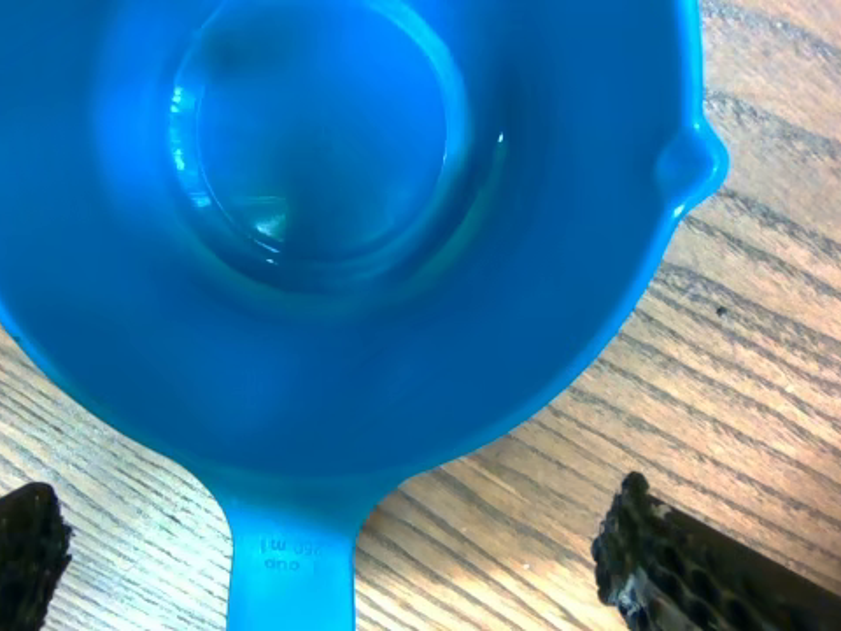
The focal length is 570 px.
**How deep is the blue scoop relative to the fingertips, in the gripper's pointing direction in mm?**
approximately 40mm

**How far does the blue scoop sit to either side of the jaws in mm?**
left: 5mm

